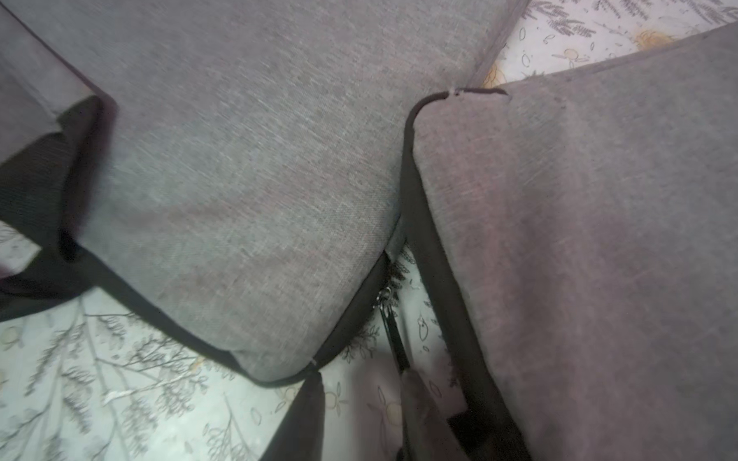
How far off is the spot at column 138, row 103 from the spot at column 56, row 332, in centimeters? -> 10.3 centimeters
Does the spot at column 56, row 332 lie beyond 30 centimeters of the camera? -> no
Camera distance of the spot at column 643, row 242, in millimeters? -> 112 millimeters
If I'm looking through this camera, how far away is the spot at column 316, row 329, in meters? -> 0.105 meters
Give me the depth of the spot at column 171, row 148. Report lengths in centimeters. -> 11.6 centimeters
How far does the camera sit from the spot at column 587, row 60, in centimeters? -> 19.9 centimeters
